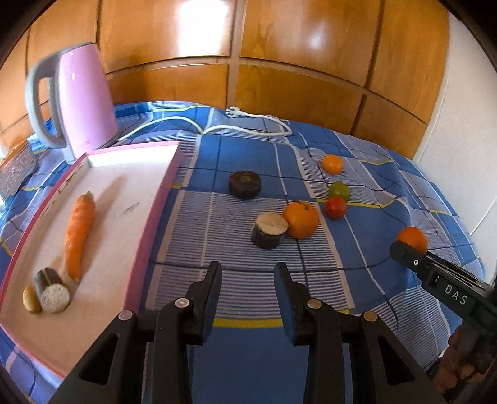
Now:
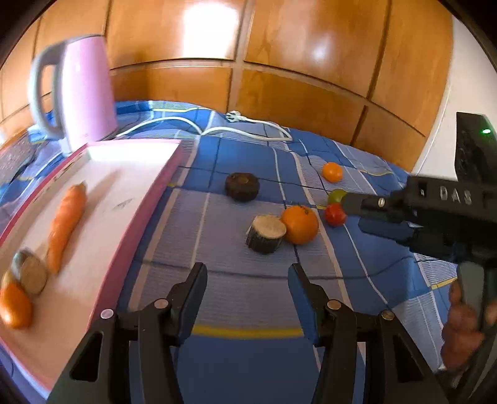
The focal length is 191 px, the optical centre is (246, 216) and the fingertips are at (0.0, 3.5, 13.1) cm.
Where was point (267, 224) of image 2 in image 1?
[270, 221]
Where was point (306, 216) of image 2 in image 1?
[306, 211]
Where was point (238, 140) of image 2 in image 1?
[238, 137]
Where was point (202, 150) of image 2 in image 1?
[204, 149]
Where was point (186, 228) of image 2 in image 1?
[194, 228]
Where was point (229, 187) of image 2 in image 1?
[232, 186]
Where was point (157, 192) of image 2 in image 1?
[164, 194]
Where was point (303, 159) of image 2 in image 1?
[303, 152]
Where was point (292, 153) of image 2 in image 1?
[292, 146]
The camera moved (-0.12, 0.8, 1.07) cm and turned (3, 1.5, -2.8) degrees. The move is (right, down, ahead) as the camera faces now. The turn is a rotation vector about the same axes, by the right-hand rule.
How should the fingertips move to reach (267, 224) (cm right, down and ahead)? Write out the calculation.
Match in image 1: (270, 221)
Lens distortion: small
With the camera's turn undone = (270, 221) rotated by (-3, -1.5, 2.8) degrees = (264, 232)
Parallax in y = 232 - 224 = 8 px, too small to triangulate
Depth ~ 16.4 cm
Right of the camera = (x - centre x) * depth / focal length = (267 - 246) * 16.4 / 191 = 1.8 cm
Down from the camera = (y - centre y) * depth / focal length = (224 - 216) * 16.4 / 191 = 0.7 cm
Offset = (right, down, depth) - fingertips = (1.8, 0.7, 16.4) - (0.0, 3.5, 13.1) = (1.8, -2.8, 3.3) cm
Would the fingertips close on that exact spot? no
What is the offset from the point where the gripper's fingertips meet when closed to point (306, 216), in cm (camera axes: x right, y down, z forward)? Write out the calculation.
Match in image 1: (306, 211)
Lens distortion: small
With the camera's turn undone = (306, 211) rotated by (-3, -1.5, 2.8) degrees = (301, 224)
Parallax in y = 224 - 216 = 8 px, too small to triangulate
Depth ~ 17.2 cm
Right of the camera = (x - centre x) * depth / focal length = (306 - 246) * 17.2 / 191 = 5.4 cm
Down from the camera = (y - centre y) * depth / focal length = (216 - 216) * 17.2 / 191 = 0.0 cm
Offset = (right, down, depth) - fingertips = (5.4, 0.0, 17.2) - (0.0, 3.5, 13.1) = (5.4, -3.5, 4.1) cm
Would the fingertips close on that exact spot? no
